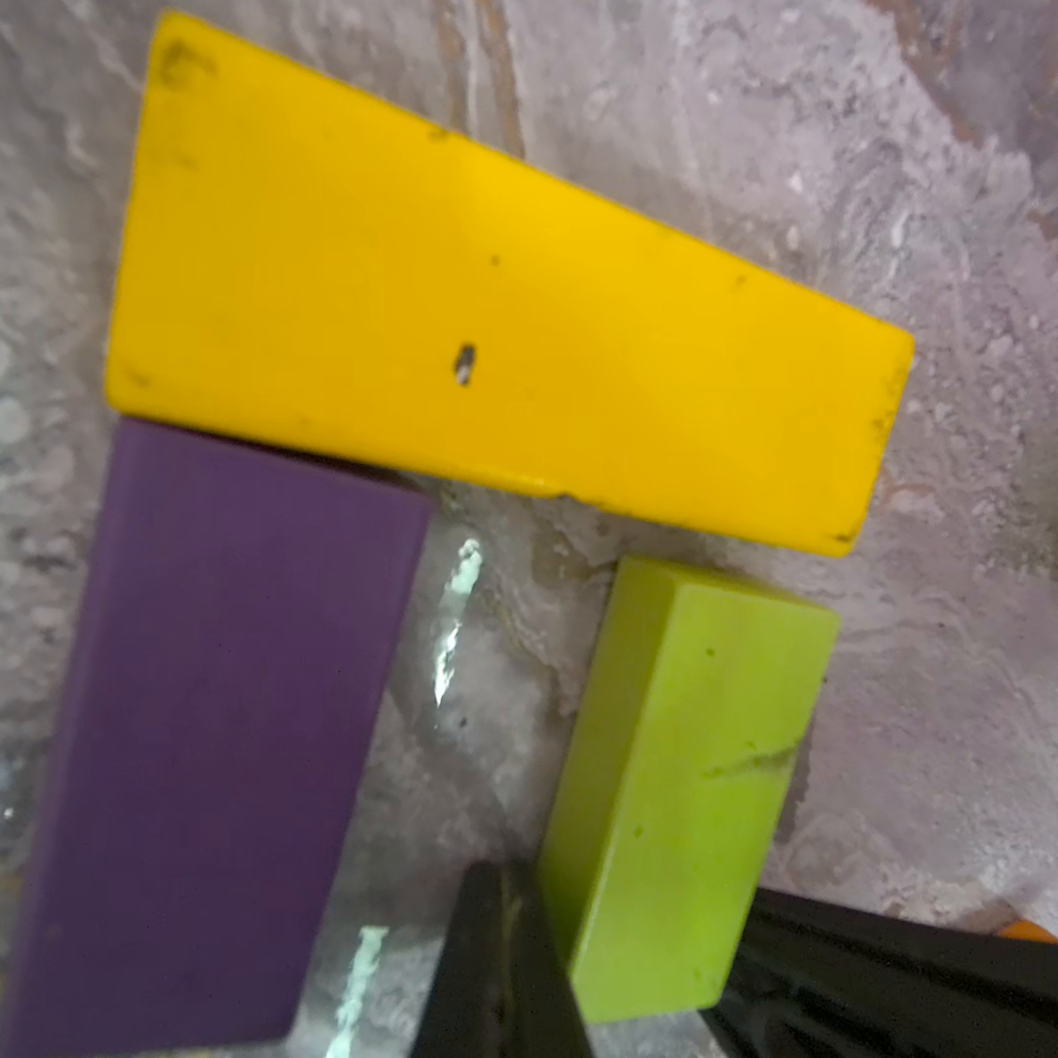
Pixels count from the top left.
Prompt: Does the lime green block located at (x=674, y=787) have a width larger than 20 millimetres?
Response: yes

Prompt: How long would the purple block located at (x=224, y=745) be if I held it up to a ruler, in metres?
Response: about 0.059 metres

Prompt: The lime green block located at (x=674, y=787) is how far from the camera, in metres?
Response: about 0.086 metres

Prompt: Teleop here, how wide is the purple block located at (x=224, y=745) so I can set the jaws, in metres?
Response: about 0.028 metres

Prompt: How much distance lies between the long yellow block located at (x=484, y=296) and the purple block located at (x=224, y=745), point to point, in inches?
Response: about 1.9 inches

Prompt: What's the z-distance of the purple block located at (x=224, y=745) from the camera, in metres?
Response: about 0.063 metres

